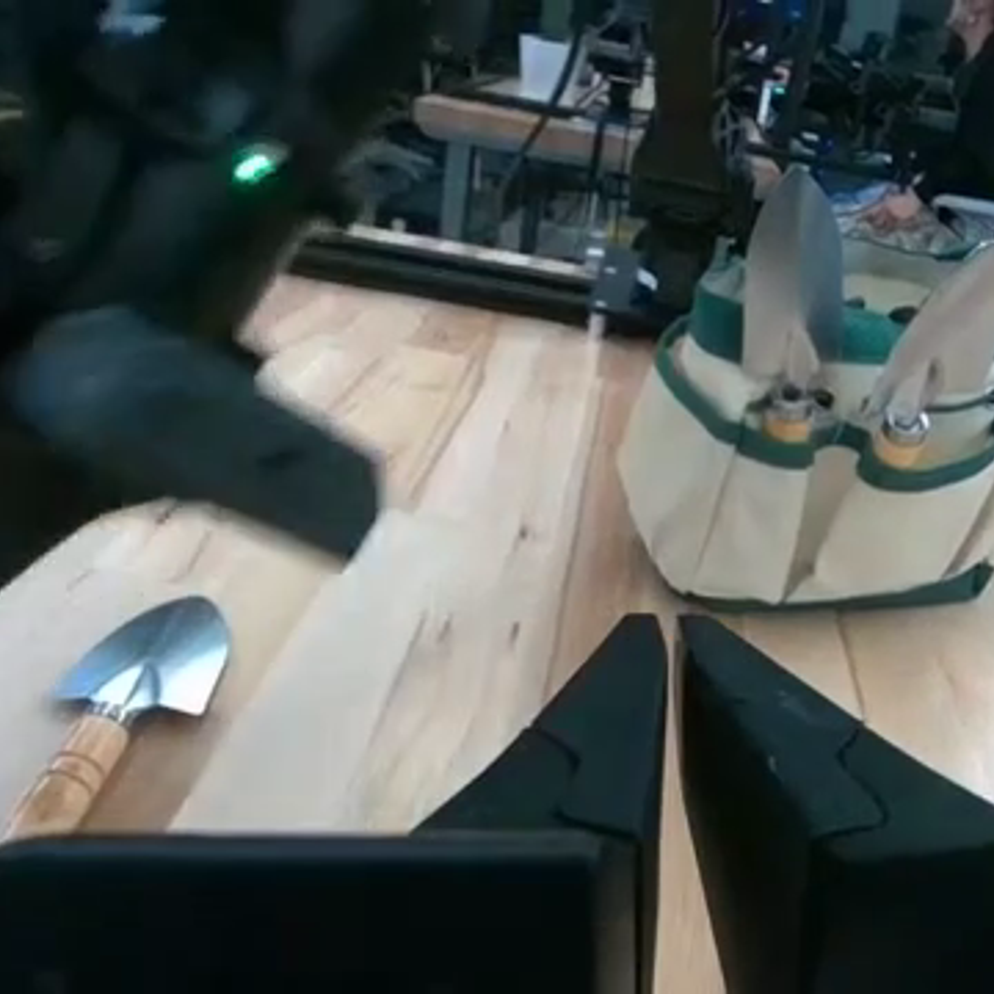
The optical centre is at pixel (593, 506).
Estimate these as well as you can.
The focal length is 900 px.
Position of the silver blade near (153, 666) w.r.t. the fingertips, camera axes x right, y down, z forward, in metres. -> -0.169, 0.039, 0.212
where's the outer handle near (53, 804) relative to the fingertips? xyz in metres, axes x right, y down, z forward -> -0.169, 0.069, 0.153
